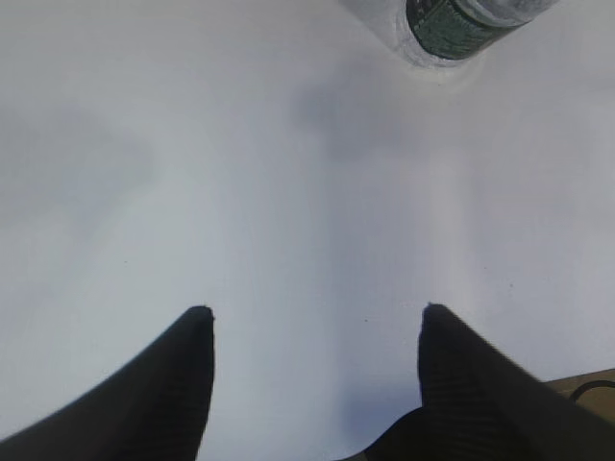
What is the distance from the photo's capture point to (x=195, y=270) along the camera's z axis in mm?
284

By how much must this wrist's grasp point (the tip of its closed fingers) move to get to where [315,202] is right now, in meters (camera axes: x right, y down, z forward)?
(0.003, -0.040, 0.171)

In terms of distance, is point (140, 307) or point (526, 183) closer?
point (140, 307)

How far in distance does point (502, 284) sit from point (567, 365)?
0.07 metres

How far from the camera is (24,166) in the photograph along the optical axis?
0.27 meters

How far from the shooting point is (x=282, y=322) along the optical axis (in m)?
0.29

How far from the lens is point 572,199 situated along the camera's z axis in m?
0.31

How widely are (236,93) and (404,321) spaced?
0.18m

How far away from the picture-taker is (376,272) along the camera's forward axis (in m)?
0.30

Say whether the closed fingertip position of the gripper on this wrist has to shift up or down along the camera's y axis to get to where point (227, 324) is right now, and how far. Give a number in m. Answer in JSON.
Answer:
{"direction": "down", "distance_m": 0.035}

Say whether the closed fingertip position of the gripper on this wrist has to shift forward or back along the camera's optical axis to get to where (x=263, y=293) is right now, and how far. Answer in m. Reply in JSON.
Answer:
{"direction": "forward", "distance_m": 0.169}

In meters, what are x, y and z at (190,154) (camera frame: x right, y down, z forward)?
(-0.069, -0.036, 0.281)

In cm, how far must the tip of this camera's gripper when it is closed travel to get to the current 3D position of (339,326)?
18.1

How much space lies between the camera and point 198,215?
0.929 ft

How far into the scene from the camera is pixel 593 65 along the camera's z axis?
312mm

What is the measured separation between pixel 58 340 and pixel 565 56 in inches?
14.12

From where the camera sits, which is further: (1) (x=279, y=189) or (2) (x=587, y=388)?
(2) (x=587, y=388)

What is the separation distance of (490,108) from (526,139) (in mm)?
32

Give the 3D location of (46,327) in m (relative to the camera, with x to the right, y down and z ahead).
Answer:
(-0.150, 0.065, 0.275)

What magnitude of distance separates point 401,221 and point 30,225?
0.718ft

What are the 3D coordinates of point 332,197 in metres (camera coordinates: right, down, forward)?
(0.016, -0.011, 0.293)

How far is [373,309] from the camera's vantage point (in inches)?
11.78

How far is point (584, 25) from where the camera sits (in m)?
0.31

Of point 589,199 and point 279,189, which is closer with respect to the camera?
point 279,189

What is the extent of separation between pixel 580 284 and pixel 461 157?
0.12 meters
